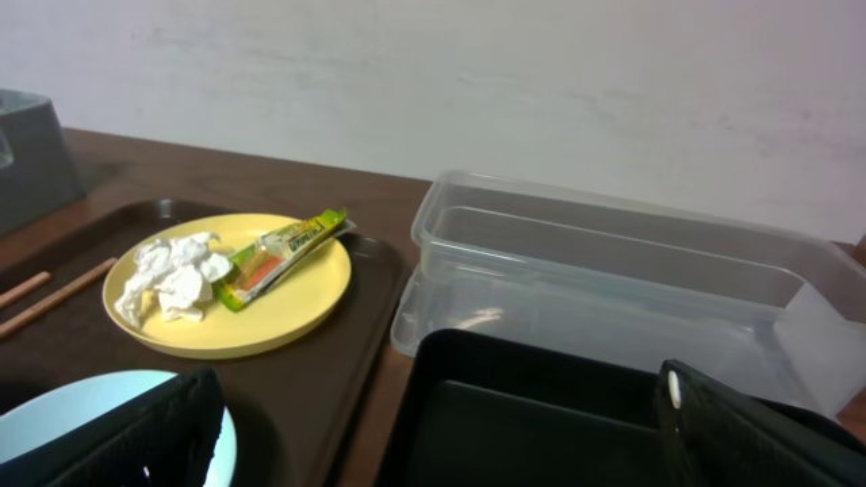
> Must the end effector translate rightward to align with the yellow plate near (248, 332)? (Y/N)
N
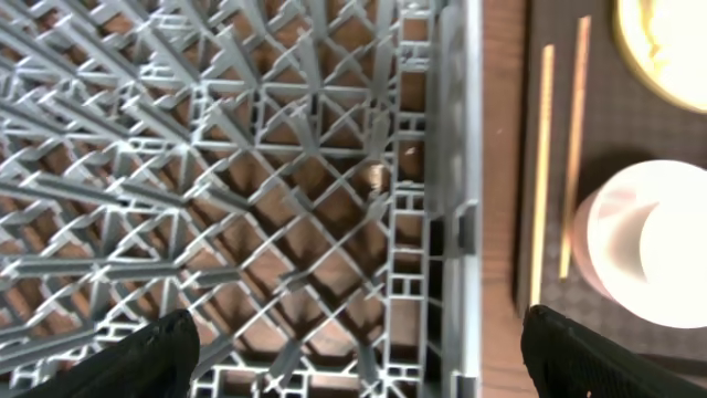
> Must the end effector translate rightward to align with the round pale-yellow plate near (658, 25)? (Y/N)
Y
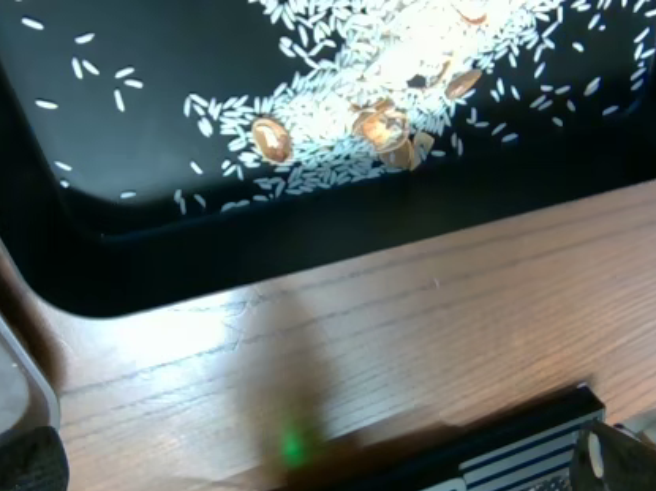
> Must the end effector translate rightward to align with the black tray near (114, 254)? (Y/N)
N
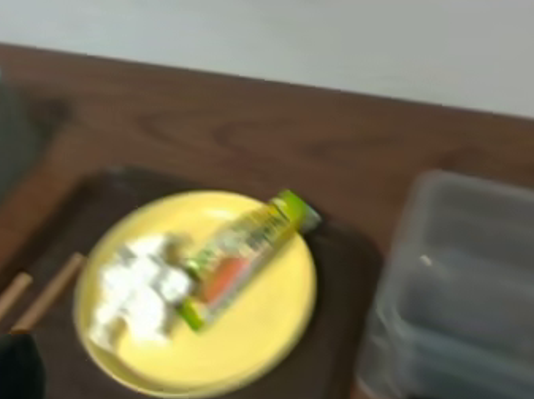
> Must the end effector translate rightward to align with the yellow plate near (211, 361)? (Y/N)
N
